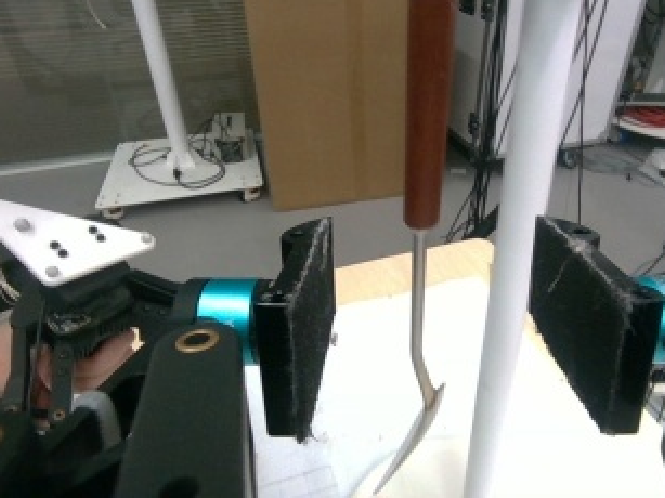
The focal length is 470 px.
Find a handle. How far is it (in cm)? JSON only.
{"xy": [434, 120], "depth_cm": 18.9}
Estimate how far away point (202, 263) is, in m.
1.719
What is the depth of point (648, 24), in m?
2.566
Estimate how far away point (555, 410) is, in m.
0.485
